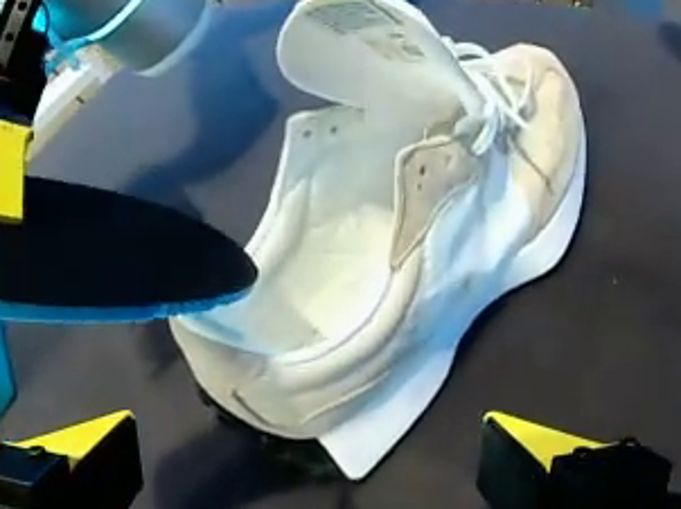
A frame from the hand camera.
distance camera the spot at (598, 426)
A rough figure will do. -> 7 in.
Does the shoe at (418, 219) fall at a range of less than 4 in from the camera? (yes/no) -> No.
Please report the distance between the lens and the spot at (276, 505). A rough figure will do. -> 9 in.
Is distance camera to the spot at (163, 363) smaller than 6 in? (yes/no) -> No.
Checking: how far is the spot at (618, 334) from my camera right now? A rough figure will do. -> 8 in.
What depth does the camera see the spot at (262, 66) at? A rough figure will do. -> 23 in.
How much deeper does the spot at (488, 309) sit in the image than the spot at (138, 219)? A rough figure will do. -> 4 in.
